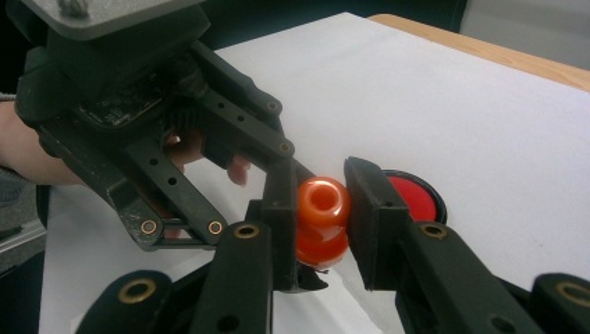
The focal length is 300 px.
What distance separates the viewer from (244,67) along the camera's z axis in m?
0.423

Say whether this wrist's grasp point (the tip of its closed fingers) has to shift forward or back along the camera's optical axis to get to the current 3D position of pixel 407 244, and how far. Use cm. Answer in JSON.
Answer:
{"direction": "back", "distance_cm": 4.3}

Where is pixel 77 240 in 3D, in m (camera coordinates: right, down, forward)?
(-0.164, 0.056, 0.227)

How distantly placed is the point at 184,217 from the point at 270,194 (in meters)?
0.043

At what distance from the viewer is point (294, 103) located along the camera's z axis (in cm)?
34.3

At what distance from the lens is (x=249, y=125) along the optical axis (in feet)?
0.434

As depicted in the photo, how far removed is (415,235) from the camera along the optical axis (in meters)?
0.068

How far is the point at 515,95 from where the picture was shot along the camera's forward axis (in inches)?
12.39

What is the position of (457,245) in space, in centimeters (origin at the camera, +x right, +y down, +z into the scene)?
(3.5, 1.7, 6.4)

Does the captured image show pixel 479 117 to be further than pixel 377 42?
No

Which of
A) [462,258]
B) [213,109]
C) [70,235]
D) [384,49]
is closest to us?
[462,258]

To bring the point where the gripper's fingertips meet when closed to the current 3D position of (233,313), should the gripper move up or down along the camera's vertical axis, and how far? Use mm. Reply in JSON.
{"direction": "down", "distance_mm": 17}

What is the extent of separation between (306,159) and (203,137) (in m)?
0.127

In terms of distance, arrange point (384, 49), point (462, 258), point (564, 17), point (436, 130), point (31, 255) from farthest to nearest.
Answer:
point (564, 17) > point (31, 255) > point (384, 49) > point (436, 130) > point (462, 258)

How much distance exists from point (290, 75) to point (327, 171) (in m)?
0.187

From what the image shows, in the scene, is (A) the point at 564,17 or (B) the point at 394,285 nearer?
(B) the point at 394,285

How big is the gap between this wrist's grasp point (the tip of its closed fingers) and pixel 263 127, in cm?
4.0

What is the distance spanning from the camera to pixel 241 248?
6.3 centimetres

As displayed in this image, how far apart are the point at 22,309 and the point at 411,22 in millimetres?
646

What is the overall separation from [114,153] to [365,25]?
0.487 m

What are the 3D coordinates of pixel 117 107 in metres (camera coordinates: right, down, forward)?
(-0.062, -0.021, 0.106)

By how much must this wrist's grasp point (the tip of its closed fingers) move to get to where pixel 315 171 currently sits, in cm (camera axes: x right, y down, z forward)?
(0.9, -0.2, 14.5)

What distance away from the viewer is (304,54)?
17.16 inches

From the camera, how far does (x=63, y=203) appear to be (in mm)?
257

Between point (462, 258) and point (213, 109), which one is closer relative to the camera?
point (462, 258)

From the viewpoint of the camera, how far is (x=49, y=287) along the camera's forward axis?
7.85 inches

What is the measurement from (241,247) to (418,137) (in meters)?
0.254
